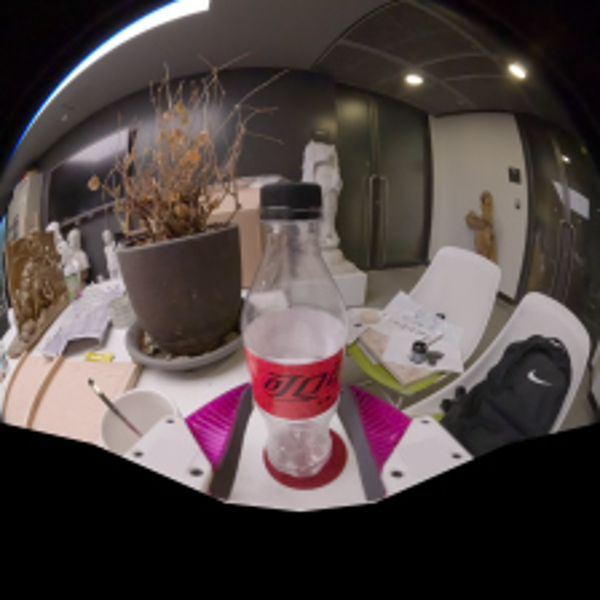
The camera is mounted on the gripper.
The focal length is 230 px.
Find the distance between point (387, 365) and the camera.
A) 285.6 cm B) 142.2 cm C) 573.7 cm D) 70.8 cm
D
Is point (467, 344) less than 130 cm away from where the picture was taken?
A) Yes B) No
A
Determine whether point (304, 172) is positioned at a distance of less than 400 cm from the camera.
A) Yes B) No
A
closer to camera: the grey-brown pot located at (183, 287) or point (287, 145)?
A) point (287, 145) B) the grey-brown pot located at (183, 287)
B
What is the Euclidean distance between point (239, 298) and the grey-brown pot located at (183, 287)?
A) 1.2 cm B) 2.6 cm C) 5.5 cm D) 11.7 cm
D
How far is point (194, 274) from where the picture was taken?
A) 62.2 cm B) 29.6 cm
B
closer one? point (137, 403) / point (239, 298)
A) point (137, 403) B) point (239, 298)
A
